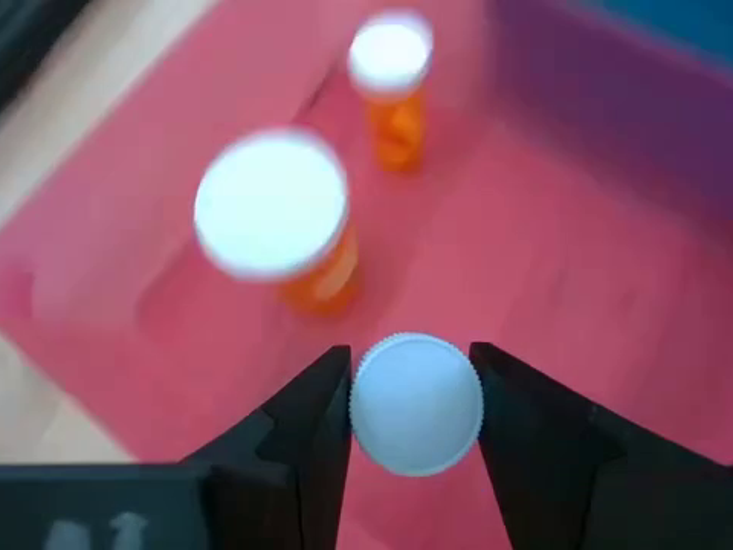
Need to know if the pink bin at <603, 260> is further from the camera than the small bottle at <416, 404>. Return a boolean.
True
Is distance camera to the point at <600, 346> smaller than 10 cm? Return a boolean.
False
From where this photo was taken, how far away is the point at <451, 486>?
18.4 cm
